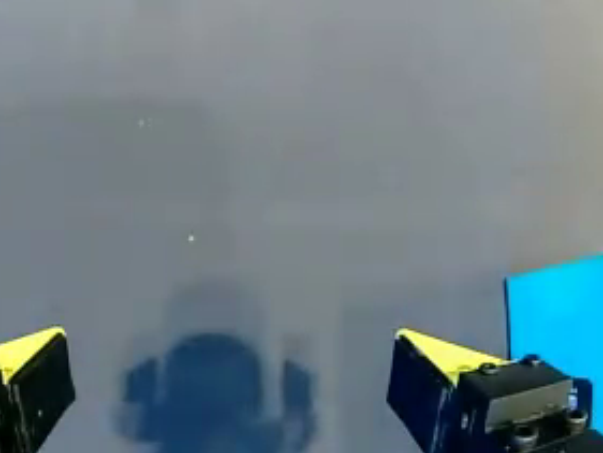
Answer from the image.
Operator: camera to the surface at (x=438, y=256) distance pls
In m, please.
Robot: Roughly 0.34 m.
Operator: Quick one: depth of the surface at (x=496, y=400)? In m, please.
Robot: Roughly 0.08 m.
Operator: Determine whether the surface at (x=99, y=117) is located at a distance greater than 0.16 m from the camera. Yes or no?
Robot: yes
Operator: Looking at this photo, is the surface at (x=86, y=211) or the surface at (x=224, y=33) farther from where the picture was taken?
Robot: That's the surface at (x=224, y=33).
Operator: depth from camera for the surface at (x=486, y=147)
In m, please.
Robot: It's roughly 0.37 m from the lens.
